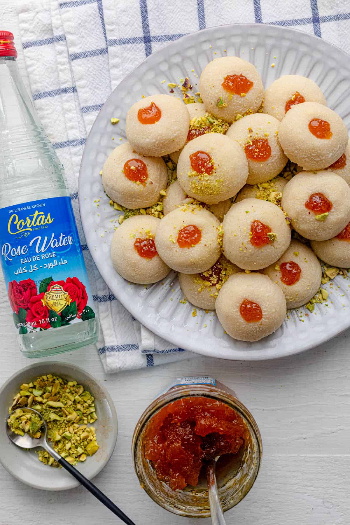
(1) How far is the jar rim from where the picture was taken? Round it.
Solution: 17 inches
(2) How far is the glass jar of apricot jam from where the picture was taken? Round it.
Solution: 17 inches
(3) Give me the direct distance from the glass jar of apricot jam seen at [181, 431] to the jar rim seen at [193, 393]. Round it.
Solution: 1 inch
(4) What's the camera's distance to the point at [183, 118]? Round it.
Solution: 18 inches
